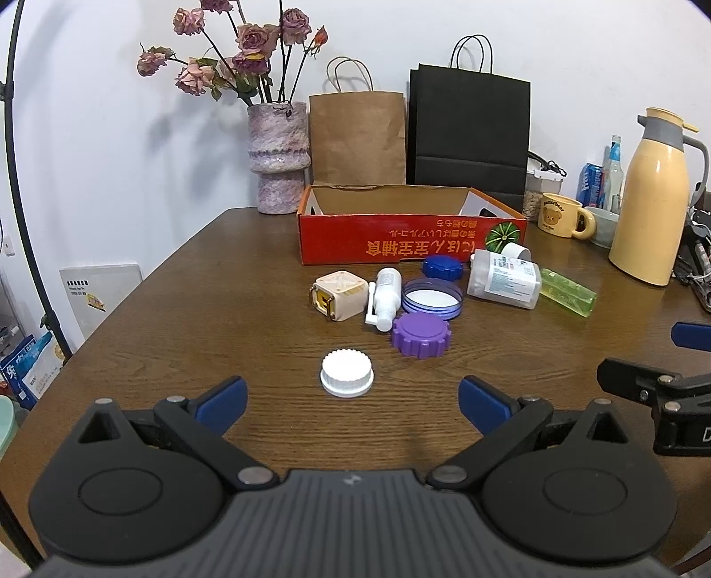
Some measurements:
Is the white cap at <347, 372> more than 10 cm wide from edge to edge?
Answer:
no
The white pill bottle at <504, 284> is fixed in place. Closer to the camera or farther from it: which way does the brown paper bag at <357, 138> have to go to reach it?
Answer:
closer
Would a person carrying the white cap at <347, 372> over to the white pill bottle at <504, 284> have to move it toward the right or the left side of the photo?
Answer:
right
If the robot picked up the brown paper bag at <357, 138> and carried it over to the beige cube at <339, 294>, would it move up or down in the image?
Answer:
down
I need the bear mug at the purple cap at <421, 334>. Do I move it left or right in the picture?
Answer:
left
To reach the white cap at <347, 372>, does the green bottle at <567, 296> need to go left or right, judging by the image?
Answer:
left
